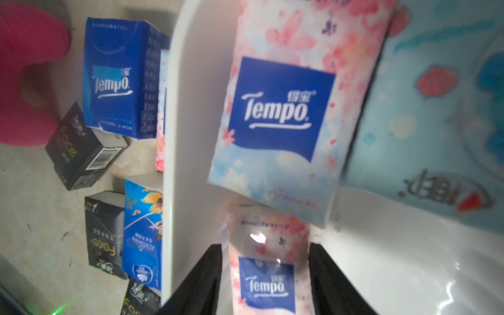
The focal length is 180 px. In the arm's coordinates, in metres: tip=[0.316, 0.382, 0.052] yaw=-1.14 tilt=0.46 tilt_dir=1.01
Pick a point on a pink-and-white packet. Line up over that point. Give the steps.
Pink-and-white packet: at (268, 236)
Spot straight below the gripper: (260, 251)
Offset right in the picture ≈ 0.005 m
Offset up in the picture ≈ 0.009 m
Picture right, in the arm's axes = (cos(yaw), sin(yaw)) = (cos(-1.14), sin(-1.14)) = (0.418, -0.909)
Picture up, in the arm's axes = (-sin(yaw), cos(yaw)) = (0.909, 0.418)
Move = offset right × picture right + offset up × picture up = 0.005 × (0.418, -0.909) + 0.009 × (0.909, 0.418) = (0.010, -0.001) m
Goal = tip + move = (0.316, 0.382) + (0.010, -0.001) = (0.326, 0.381) m
Length of the move = √(0.010² + (-0.001)²) = 0.010 m
Already lined up (within 0.02 m)? 0.010 < 0.02, so yes
